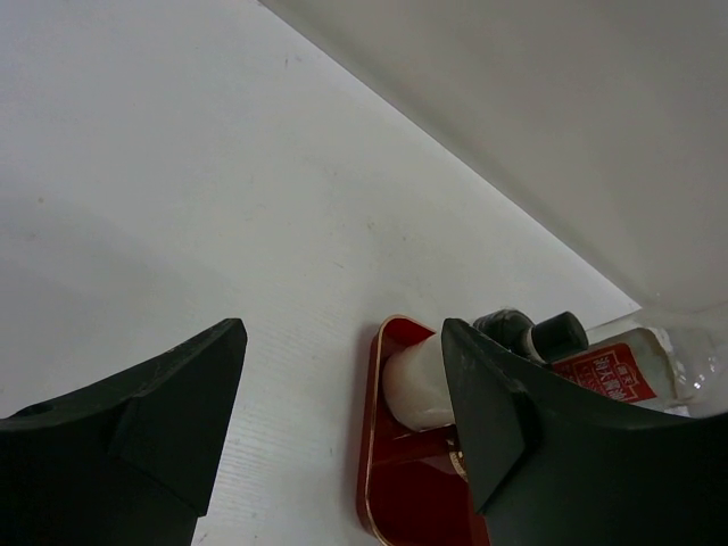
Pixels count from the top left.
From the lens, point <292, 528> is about 25.7 centimetres away.
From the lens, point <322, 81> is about 47.6 centimetres away.
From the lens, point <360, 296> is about 37.1 centimetres away.
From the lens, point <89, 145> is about 28.1 centimetres away.
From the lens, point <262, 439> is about 26.8 centimetres away.
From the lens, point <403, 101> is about 56.5 centimetres away.
